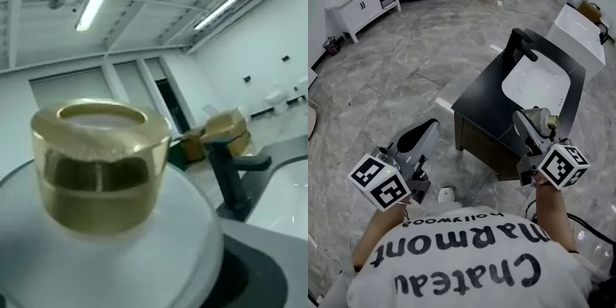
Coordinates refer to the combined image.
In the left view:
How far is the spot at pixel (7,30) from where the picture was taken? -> approx. 165.8 centimetres
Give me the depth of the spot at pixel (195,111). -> approx. 511.4 centimetres
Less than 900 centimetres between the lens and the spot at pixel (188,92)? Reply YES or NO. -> YES
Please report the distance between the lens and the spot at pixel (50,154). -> approx. 5.9 centimetres
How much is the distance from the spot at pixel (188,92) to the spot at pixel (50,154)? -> approx. 539.7 centimetres
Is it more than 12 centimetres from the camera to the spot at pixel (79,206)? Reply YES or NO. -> NO
